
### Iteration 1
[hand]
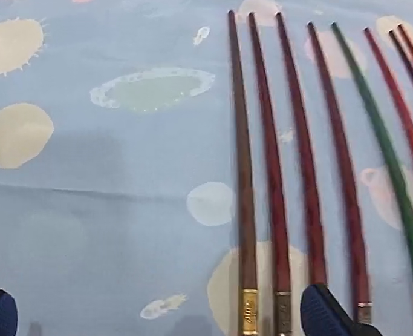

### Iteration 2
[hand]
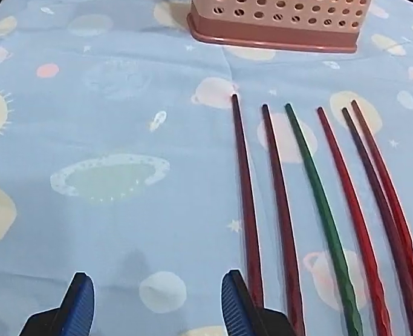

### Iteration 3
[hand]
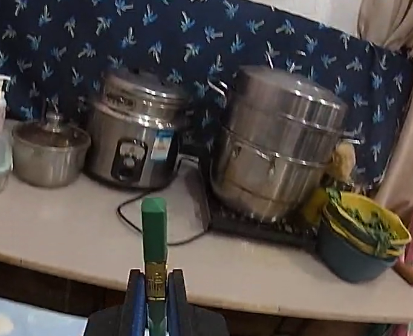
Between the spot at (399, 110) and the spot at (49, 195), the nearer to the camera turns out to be the spot at (49, 195).
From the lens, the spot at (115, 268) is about 24.6 in away.
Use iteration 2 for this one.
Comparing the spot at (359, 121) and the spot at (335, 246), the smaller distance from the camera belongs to the spot at (335, 246).
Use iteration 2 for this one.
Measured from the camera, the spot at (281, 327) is 3.4 in away.
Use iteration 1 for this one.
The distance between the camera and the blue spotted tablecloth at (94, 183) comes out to 7.2 in.
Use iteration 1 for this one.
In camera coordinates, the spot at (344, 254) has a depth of 6.7 in.
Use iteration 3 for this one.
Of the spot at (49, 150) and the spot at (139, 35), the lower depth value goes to the spot at (49, 150).
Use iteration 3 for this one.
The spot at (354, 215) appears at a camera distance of 32.3 in.
